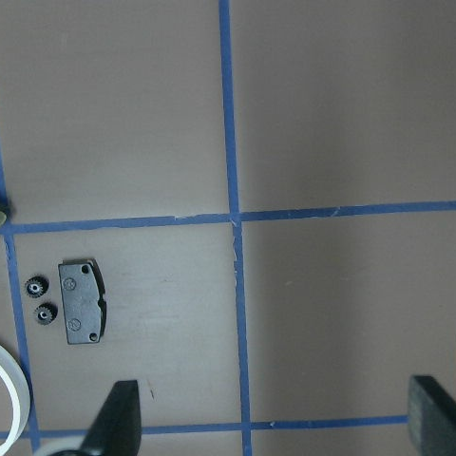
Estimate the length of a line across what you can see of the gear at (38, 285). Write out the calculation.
Actual size ≈ 2.5 cm
Edges: (26, 292), (48, 281)
Size in pixels = √((48 - 26)² + (292 - 281)²) = 25 px
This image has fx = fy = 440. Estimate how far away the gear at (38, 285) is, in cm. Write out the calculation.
Distance = focal length · actual size / size in pixels = 440 · 2.5 / 25 = 44.0 cm
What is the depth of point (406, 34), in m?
0.423
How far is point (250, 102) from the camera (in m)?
0.436
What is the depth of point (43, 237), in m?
0.462
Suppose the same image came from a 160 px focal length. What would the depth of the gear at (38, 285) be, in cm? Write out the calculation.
Distance = focal length · actual size / size in pixels = 160 · 2.5 / 25 = 16.0 cm
